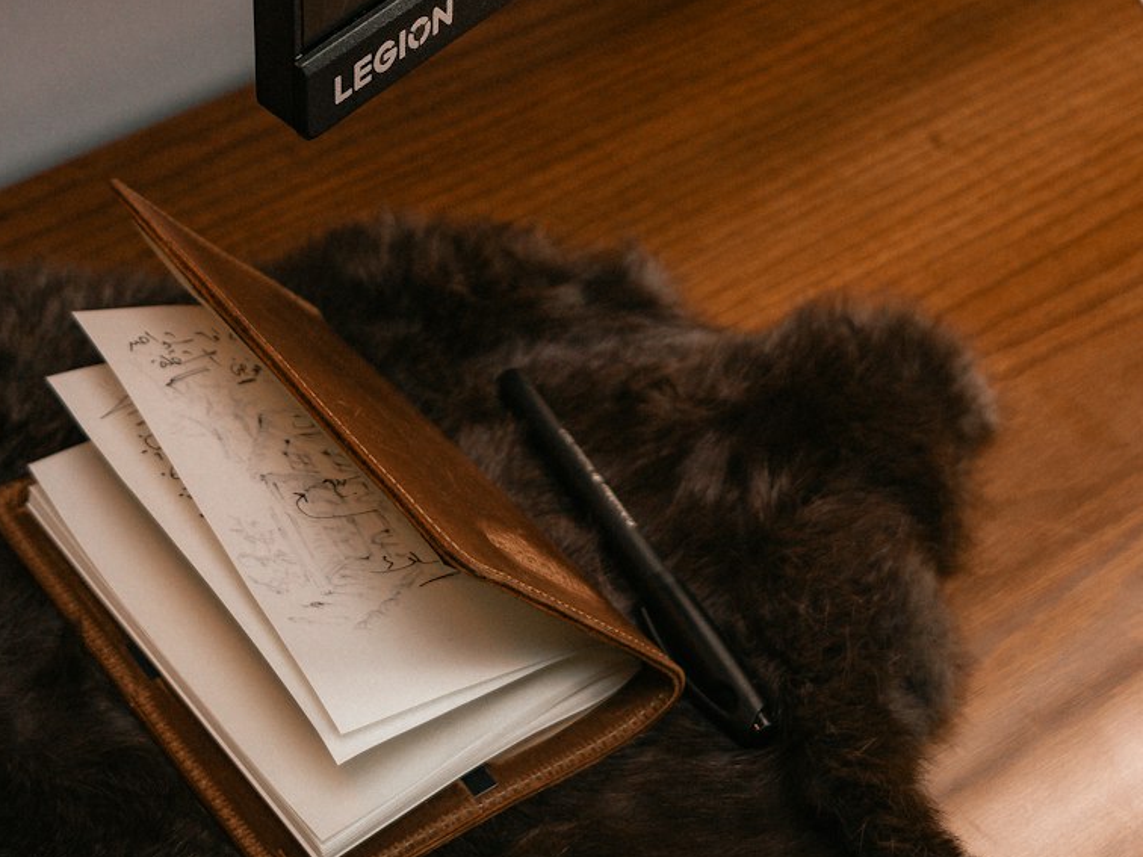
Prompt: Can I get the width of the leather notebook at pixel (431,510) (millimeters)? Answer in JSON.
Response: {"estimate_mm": 120}

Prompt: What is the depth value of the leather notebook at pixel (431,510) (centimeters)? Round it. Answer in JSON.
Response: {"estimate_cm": 78}

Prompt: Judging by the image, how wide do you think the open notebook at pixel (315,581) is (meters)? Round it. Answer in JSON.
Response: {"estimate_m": 0.12}

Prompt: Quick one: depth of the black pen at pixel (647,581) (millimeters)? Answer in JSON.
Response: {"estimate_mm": 858}

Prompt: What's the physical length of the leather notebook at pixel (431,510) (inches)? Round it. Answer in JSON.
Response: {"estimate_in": 8}

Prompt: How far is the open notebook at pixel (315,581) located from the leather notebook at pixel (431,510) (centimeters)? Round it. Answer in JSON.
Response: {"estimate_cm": 5}

